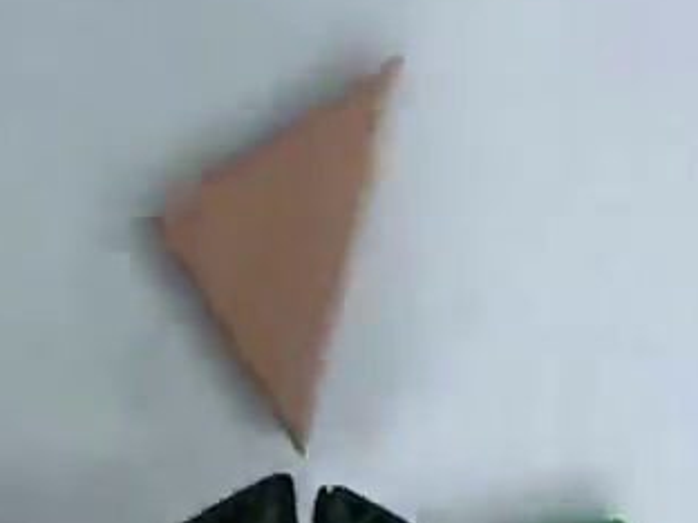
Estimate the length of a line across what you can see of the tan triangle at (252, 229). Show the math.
Actual size ≈ 2.4 cm
Edges: (163, 207), (349, 254)
Size in pixels = sqrt((349 - 163)^2 + (254 - 207)^2) = 192 px
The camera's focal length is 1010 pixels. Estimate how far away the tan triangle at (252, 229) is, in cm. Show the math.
Depth = focal length * actual size / size in pixels = 1010 * 2.4 / 192 = 12.6 cm
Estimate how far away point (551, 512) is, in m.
0.137
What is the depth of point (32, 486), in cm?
13.4
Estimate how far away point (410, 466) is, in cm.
13.5
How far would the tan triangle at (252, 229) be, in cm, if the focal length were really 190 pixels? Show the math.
Depth = focal length * actual size / size in pixels = 190 * 2.4 / 192 = 2.4 cm
